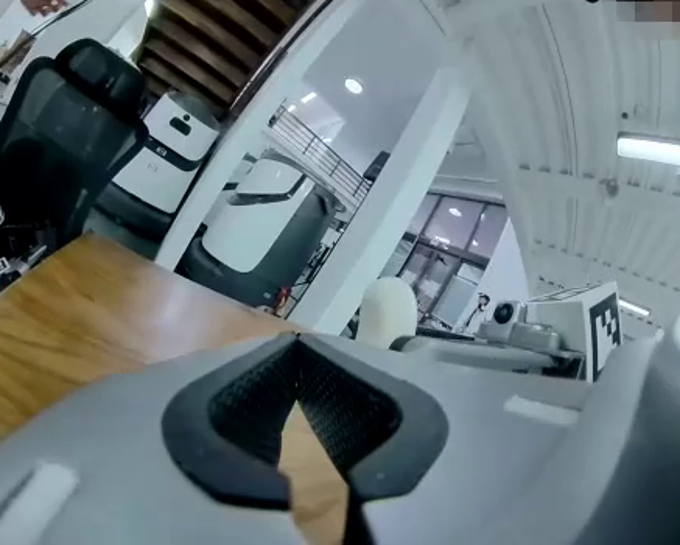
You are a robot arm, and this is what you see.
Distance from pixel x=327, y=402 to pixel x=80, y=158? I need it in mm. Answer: I'd say 955 mm.
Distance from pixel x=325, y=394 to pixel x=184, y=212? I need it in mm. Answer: I'd say 1182 mm.
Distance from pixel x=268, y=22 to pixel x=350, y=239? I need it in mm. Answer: I'd say 2063 mm.
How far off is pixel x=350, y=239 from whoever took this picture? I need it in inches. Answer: That's 55.7 in.
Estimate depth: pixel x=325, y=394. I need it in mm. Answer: I'd say 92 mm.
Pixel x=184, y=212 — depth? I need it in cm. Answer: Around 95.1 cm.
